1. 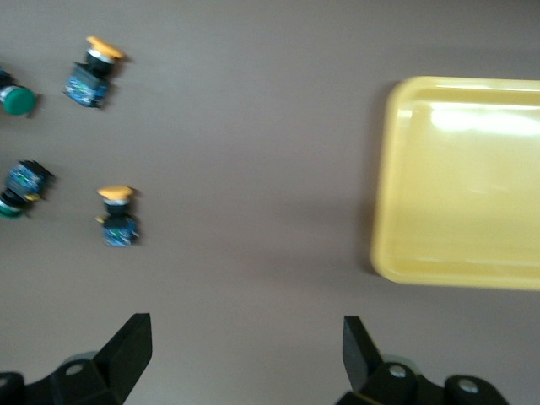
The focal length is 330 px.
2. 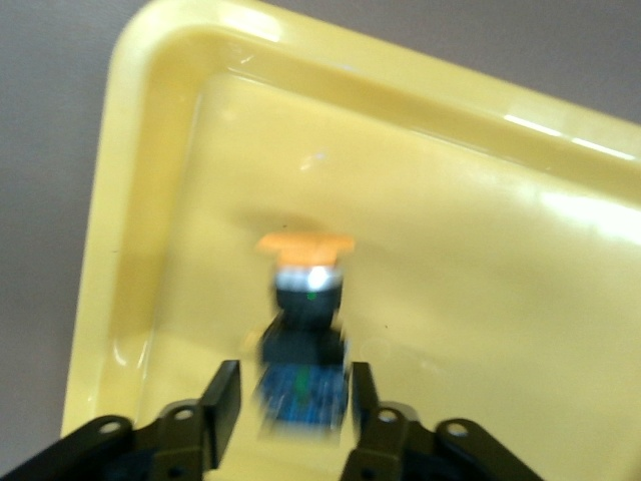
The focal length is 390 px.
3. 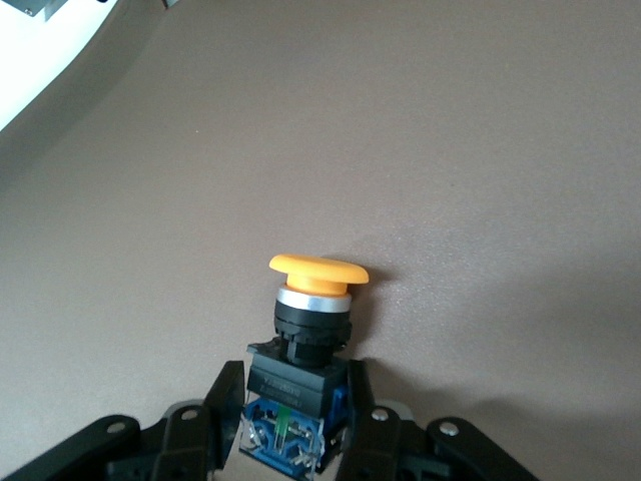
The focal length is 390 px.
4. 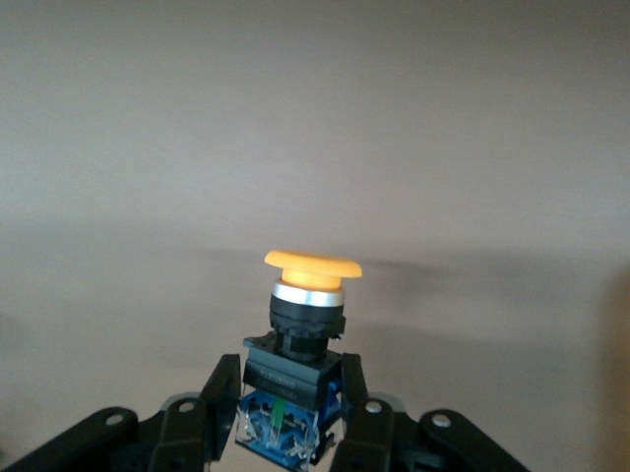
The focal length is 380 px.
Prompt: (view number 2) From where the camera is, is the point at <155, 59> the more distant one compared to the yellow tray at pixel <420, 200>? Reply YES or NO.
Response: NO

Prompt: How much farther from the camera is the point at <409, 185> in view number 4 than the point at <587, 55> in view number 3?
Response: 10.5 centimetres

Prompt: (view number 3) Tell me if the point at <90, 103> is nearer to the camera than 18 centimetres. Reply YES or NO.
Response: NO

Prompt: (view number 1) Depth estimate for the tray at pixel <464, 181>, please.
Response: 43.7 centimetres

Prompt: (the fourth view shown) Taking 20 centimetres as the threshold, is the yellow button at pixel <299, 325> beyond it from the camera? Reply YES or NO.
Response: NO

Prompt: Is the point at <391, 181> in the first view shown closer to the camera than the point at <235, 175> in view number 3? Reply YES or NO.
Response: NO

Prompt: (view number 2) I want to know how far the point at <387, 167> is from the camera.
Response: 17.9 centimetres

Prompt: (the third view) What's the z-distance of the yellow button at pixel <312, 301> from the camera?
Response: 14.1 centimetres

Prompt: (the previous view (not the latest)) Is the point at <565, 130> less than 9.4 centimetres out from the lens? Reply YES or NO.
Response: NO

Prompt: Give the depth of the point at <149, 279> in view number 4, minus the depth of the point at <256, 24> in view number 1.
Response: -13.7 centimetres

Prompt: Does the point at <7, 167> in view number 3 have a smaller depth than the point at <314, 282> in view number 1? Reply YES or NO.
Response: YES

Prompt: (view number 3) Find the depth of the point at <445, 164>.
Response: 15.8 centimetres

